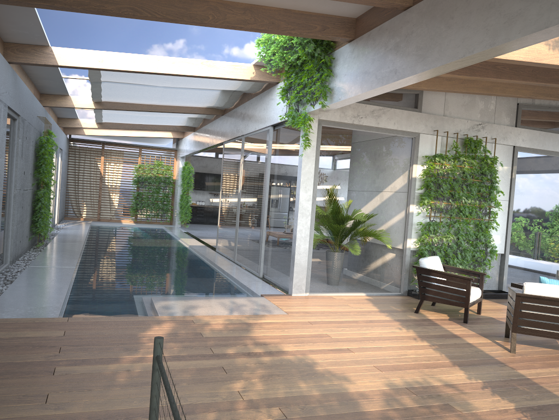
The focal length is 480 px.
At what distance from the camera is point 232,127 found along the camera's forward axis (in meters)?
11.2

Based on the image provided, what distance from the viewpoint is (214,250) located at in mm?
12238

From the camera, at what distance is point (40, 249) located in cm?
1016

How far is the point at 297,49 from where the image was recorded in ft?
20.7

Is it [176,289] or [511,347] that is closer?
[511,347]

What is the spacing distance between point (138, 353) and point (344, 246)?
4046mm

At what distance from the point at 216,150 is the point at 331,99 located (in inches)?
605

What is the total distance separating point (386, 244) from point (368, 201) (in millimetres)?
772

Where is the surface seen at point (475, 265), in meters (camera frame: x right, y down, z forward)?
(3.32, 0.94, 8.21)

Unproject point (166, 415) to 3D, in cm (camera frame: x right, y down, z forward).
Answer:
(-73, 132, 312)

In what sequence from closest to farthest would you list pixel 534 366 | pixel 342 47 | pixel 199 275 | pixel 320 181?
pixel 534 366
pixel 342 47
pixel 320 181
pixel 199 275

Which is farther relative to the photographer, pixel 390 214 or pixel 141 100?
pixel 141 100

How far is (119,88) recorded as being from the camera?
9935 millimetres

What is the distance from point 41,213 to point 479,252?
27.9 feet

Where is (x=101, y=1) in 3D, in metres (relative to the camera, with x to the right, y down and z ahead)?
(-1.79, -2.10, 4.89)

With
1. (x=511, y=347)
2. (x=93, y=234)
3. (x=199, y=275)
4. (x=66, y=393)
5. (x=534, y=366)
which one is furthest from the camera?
(x=93, y=234)

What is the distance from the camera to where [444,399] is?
146 inches

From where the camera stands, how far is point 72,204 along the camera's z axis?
19132mm

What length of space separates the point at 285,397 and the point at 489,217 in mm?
6037

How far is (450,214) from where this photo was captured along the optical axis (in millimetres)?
7896

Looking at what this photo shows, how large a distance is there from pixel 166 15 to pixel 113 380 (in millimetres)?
3642

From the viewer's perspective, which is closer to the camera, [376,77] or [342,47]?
[376,77]

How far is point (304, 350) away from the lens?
4.67m
